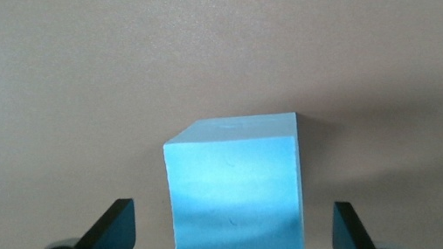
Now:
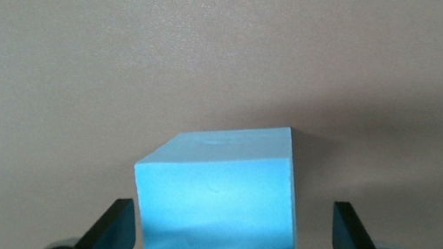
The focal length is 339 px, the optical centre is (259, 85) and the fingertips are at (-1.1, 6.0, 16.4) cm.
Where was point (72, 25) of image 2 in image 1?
[98, 27]
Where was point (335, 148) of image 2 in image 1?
[337, 132]
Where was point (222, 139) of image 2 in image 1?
[235, 123]
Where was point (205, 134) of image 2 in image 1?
[220, 120]
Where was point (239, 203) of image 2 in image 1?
[252, 175]
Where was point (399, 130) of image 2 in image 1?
[396, 114]
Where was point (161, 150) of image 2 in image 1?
[183, 134]
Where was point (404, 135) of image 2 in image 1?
[400, 120]
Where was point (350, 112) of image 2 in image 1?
[349, 98]
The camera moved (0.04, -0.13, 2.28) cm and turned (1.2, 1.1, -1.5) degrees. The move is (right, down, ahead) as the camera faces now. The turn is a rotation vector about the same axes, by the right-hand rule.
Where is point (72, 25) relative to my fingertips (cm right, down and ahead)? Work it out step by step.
Same point in image 1: (98, 27)
Lens distortion: small
Corrected for the turn = (98, 27) rotated by (-1.2, -1.1, 1.5) degrees = (92, 29)
Disparity in x = 92 - 72 = 20 px
Pixels from centre = 92 - 259 = -167 px
Depth = (focal length * move right - pixels from centre * move ahead) / disparity = (339 * 0.04 - (-167) * 2.28) / 20 = (13.56 - (-380.76)) / 20 = 394.32 / 20 = 19.7 cm
Right of the camera = (x - centre x) * depth / focal length = (72 - 259) * 19.7 / 339 = -10.9 cm
Down from the camera = (y - centre y) * depth / focal length = (25 - 85) * 19.7 / 339 = -3.5 cm
From the fingertips = (right, down, depth) - fingertips = (-10.9, -3.5, 19.7) - (-1.1, 6.0, 16.4) = (-9.8, -9.5, 3.3) cm
Is that point where the fingertips would close? no
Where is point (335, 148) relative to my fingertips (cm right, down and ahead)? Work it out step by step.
Same point in image 1: (337, 132)
Lens distortion: small, but the parallax is too slight for a reliable depth
Depth by eye ~ 18.3 cm
Right of the camera = (x - centre x) * depth / focal length = (335 - 259) * 18.3 / 339 = 4.1 cm
Down from the camera = (y - centre y) * depth / focal length = (148 - 85) * 18.3 / 339 = 3.4 cm
From the fingertips = (right, down, depth) - fingertips = (4.1, 3.4, 18.3) - (-1.1, 6.0, 16.4) = (5.2, -2.6, 1.9) cm
Is that point where the fingertips would close? no
